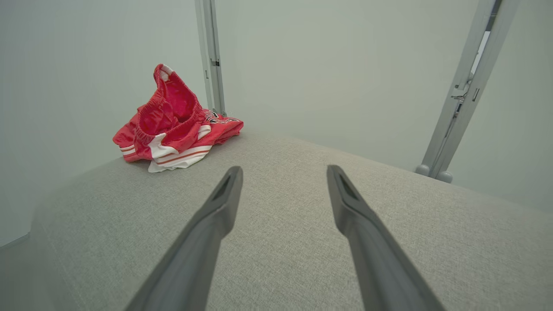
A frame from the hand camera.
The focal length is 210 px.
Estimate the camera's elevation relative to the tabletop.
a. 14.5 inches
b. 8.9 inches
b. 8.9 inches
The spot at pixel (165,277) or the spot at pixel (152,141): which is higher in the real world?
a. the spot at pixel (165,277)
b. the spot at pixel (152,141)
a. the spot at pixel (165,277)
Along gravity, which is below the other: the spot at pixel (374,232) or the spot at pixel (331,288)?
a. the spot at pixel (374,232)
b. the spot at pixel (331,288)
b. the spot at pixel (331,288)
